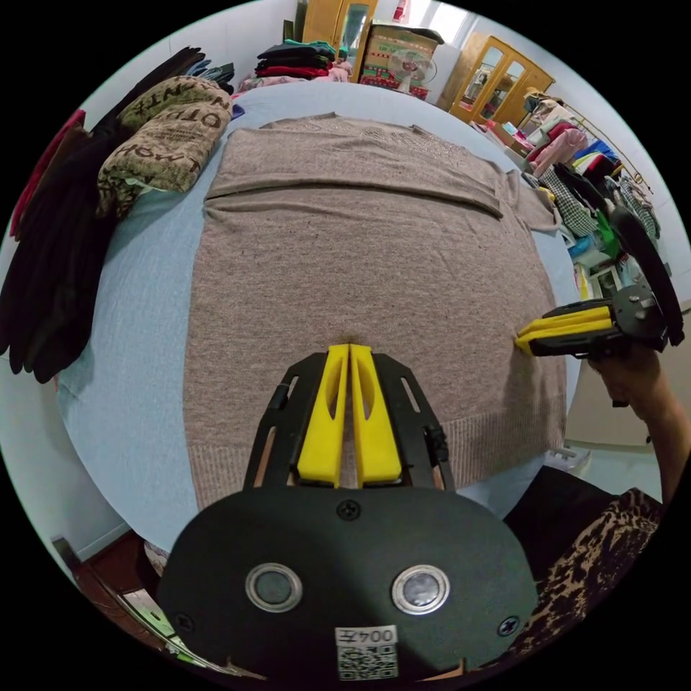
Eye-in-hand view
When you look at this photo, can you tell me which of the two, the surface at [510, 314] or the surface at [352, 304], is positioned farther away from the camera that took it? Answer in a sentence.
In this photo, of the surface at [510, 314] and the surface at [352, 304], the more distant one is the surface at [510, 314].
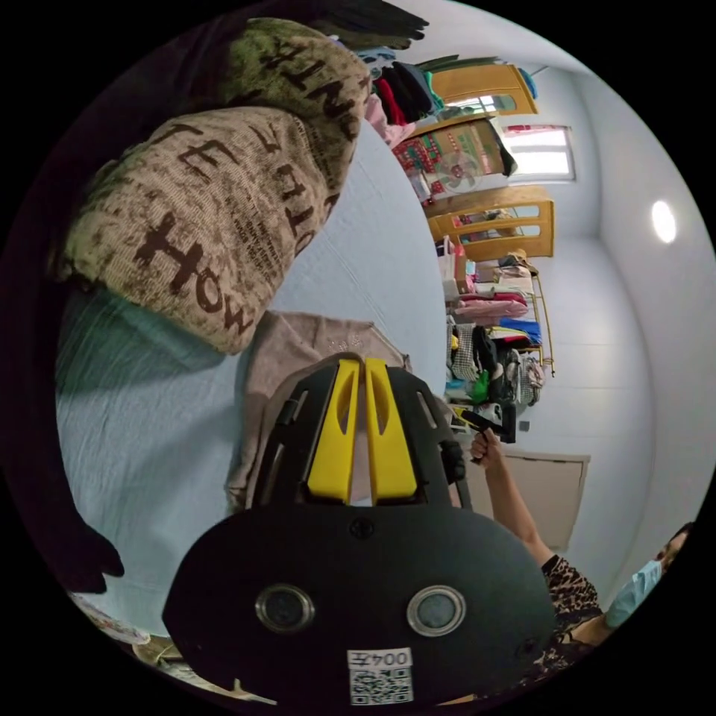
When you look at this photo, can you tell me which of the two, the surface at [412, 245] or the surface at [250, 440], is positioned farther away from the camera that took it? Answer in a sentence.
In this photo, of the surface at [412, 245] and the surface at [250, 440], the more distant one is the surface at [412, 245].
